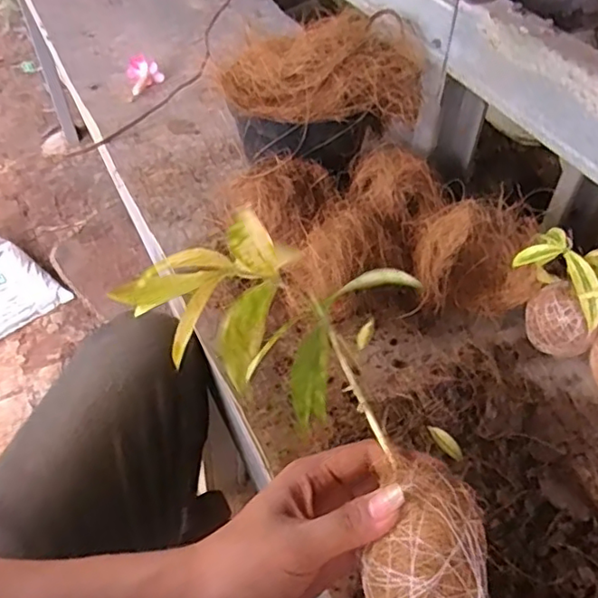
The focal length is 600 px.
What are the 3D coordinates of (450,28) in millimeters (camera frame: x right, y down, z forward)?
(151, -270, 597)

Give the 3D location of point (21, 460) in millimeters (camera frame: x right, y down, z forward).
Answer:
(-226, 131, 485)

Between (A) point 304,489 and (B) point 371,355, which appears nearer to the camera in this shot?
(A) point 304,489

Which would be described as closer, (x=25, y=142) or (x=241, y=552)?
(x=241, y=552)

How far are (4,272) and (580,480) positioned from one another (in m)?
1.349

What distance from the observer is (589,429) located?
51.9 cm

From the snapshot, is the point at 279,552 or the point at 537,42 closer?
the point at 279,552

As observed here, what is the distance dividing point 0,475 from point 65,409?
2.74 inches

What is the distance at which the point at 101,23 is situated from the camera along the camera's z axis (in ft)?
3.621

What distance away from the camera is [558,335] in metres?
0.537

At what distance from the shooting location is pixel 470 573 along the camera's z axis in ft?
0.931

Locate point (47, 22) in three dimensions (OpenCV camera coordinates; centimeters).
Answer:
(-49.5, -54.5, 118.1)

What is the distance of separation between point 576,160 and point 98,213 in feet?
4.557

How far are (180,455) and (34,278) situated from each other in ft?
3.552

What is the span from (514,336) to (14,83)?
89.84 inches

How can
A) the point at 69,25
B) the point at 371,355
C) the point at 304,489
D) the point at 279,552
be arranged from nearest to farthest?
the point at 279,552
the point at 304,489
the point at 371,355
the point at 69,25

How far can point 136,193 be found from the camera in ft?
2.448

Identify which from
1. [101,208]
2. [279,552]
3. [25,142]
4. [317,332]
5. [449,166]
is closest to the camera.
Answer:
[279,552]

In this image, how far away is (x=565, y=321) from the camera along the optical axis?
52.9 cm

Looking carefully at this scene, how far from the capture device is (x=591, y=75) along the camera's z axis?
18.31 inches

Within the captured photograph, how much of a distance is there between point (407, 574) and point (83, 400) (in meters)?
0.339

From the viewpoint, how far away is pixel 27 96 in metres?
2.219

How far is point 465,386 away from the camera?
519 millimetres
